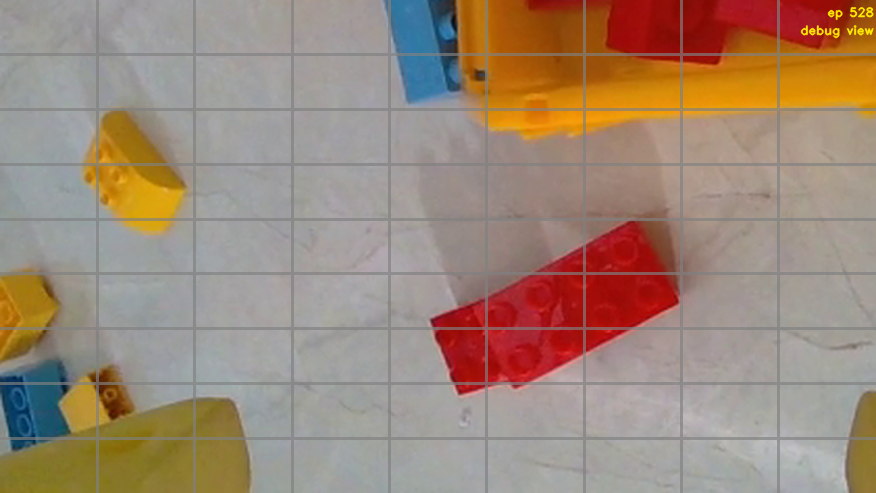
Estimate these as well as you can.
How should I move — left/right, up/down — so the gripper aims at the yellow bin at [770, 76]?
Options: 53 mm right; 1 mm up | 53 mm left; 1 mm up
53 mm right; 1 mm up
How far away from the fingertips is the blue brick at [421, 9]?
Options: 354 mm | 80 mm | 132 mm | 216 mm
216 mm
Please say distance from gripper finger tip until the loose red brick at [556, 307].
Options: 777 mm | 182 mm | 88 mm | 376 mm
182 mm
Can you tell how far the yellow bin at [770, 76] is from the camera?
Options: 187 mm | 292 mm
187 mm
